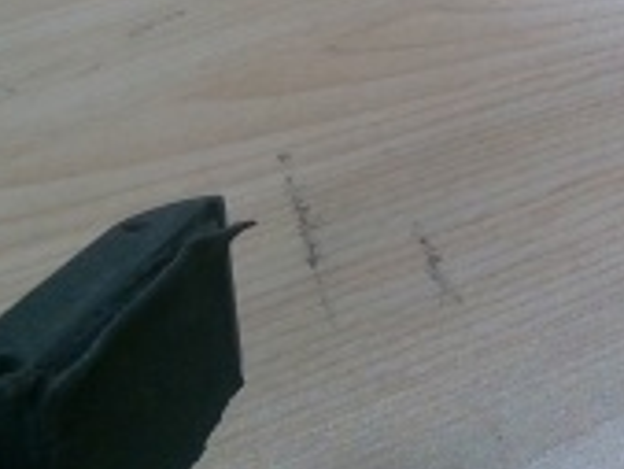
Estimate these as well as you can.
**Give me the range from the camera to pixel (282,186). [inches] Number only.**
6.7

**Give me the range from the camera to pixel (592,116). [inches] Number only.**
6.3

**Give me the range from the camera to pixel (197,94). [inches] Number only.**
7.5

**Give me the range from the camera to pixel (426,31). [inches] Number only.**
7.3

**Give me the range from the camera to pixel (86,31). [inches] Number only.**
8.3

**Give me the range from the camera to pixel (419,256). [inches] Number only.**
6.0

